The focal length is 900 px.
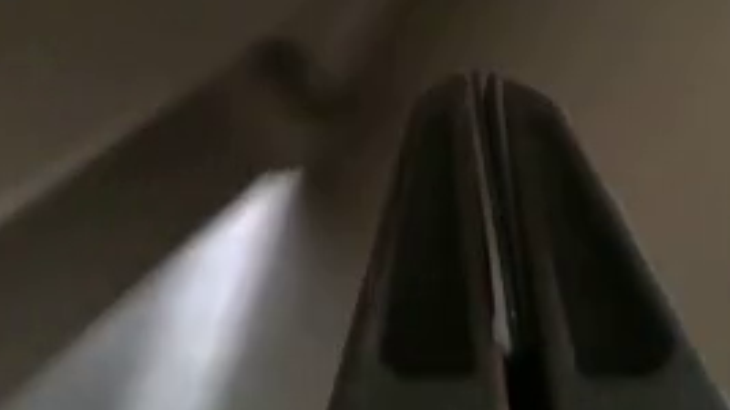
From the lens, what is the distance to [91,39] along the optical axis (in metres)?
0.349

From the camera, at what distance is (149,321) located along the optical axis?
772 mm

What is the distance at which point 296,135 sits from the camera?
0.669 meters

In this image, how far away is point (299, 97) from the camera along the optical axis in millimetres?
655

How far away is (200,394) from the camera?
0.768m

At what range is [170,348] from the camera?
0.773 m
